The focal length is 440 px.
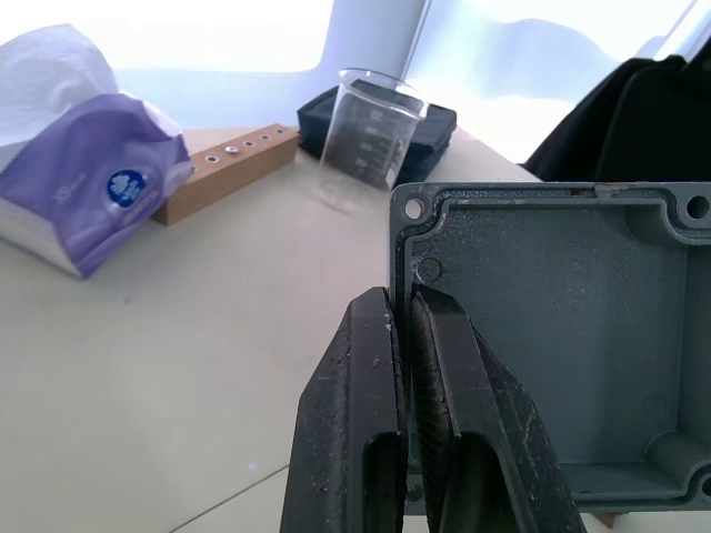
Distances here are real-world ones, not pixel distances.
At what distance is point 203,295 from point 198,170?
5.19 inches

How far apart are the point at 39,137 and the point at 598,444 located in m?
0.338

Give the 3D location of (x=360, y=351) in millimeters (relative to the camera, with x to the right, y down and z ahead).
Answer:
(1, 14, 70)

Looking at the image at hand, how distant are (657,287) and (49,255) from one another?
1.118ft

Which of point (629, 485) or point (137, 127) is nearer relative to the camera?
point (629, 485)

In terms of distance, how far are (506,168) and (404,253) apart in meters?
0.666

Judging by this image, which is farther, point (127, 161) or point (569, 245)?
point (127, 161)

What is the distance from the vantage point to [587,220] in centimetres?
10.6

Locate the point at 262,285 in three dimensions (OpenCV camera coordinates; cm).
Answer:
(-7.3, 1.6, 34.3)

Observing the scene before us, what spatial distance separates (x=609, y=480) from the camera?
0.104m

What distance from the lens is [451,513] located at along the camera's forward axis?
61mm

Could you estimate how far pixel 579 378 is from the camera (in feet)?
0.359

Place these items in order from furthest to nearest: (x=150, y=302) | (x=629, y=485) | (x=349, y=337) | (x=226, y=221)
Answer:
(x=226, y=221) > (x=150, y=302) > (x=629, y=485) > (x=349, y=337)

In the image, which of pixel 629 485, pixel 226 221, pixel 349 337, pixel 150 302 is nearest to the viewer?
pixel 349 337

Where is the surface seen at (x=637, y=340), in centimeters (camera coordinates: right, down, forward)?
(7.1, 1.9, 10.9)

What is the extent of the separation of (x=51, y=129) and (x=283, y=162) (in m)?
0.248

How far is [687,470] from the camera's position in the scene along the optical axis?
0.329 feet

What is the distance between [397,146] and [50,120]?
29.1 cm

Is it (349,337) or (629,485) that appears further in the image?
(629,485)

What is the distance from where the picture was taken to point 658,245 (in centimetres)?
10.6

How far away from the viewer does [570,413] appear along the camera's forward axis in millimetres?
110

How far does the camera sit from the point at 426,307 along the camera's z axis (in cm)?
8.4

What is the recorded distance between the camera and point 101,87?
0.323 meters
